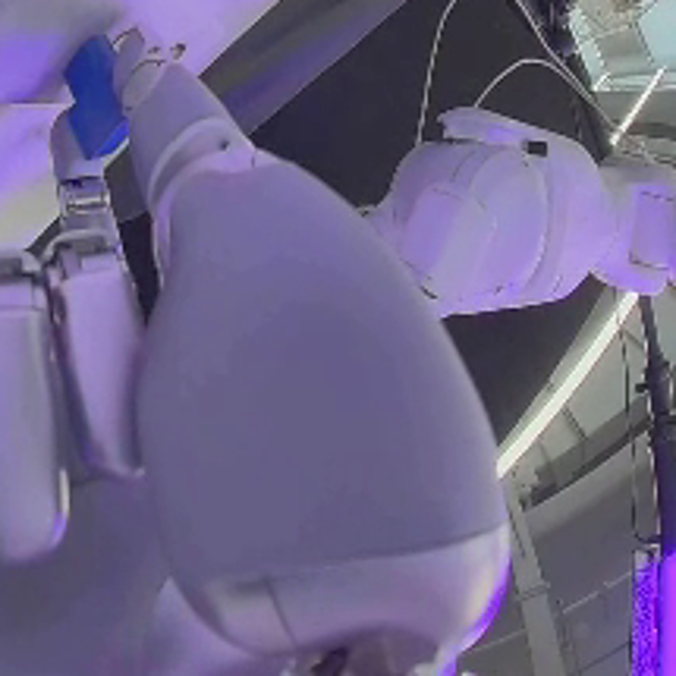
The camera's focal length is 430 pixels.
Please report the distance between the lens and the point at x=39, y=202. Answer in inches. Answer: Depth: 7.9 inches.
Depth estimate for the point at x=366, y=143, please. Answer in inches. Answer: It's roughly 26.5 inches from the lens.
please estimate depth for the point at x=212, y=73
Answer in inches. Answer: Its depth is about 9.0 inches.
From where this photo was taken, how far away is the point at x=177, y=23 (inches)? Answer: The point at x=177, y=23 sits about 5.1 inches away.
10 inches — is the point at x=325, y=121 closer than that to the camera? (Y/N) Answer: N
